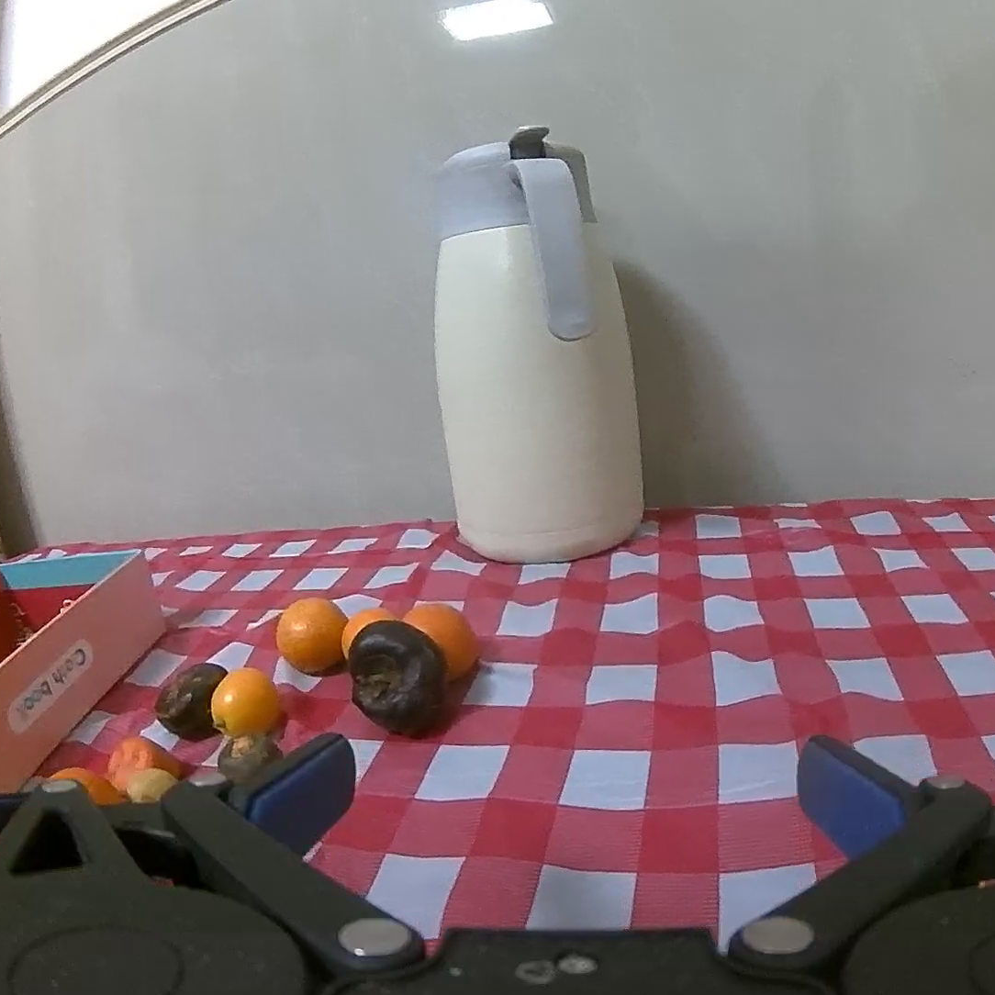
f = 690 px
width across the white thermos jug (inches) = 4.6
the box distance to camera (inches) = 11.1
